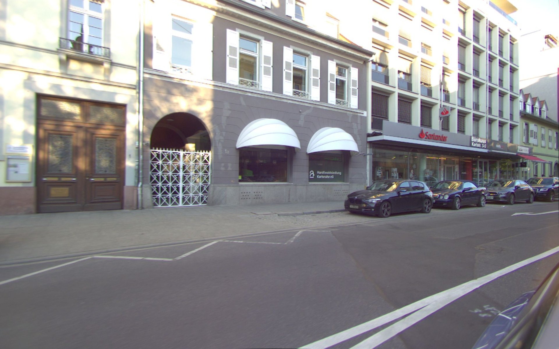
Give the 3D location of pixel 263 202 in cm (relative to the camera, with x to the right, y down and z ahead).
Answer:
(-57, 138, 1305)

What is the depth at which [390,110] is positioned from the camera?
19.1 meters

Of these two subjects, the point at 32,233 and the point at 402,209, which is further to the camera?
the point at 402,209

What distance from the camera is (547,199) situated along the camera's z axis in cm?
1998

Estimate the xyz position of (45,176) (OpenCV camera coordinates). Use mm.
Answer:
(-7384, 148, 9279)

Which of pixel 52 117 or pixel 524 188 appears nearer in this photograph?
pixel 52 117

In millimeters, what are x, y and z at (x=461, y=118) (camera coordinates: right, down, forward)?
(15650, -4271, 24299)

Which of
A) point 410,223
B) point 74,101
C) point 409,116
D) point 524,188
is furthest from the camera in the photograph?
point 409,116

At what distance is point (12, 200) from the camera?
864 cm

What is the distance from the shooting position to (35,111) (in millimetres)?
8962

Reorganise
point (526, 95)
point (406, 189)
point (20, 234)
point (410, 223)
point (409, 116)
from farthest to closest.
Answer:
point (526, 95) > point (409, 116) > point (406, 189) > point (410, 223) > point (20, 234)

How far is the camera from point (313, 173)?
15.1 meters

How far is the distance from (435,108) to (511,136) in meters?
13.3

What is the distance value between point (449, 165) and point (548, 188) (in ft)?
21.2

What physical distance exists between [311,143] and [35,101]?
10868 millimetres

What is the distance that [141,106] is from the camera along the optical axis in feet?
34.3

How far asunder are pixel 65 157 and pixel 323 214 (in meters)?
9.19

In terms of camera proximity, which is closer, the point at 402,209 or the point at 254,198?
the point at 402,209

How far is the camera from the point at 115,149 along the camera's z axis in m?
10.4

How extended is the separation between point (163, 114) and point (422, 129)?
605 inches

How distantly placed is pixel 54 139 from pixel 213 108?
5525 mm

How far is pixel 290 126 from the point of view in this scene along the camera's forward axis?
1356 centimetres

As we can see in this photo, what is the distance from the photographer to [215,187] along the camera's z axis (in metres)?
12.0
